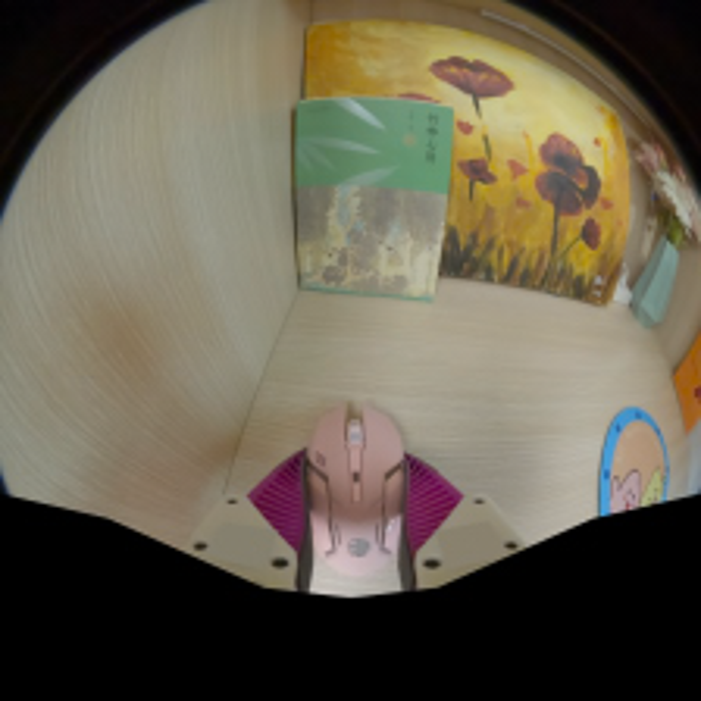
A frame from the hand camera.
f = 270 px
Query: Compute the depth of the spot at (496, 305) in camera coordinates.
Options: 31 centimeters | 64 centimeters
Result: 31 centimeters
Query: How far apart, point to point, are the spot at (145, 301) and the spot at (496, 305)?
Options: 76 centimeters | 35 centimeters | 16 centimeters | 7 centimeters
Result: 35 centimeters
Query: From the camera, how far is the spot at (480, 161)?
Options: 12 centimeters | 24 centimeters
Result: 24 centimeters
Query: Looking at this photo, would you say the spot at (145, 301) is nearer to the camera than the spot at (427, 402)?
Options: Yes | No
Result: Yes
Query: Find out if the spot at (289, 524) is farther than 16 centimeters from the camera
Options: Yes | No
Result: No
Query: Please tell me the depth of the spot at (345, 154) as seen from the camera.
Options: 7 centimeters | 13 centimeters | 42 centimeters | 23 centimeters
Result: 23 centimeters
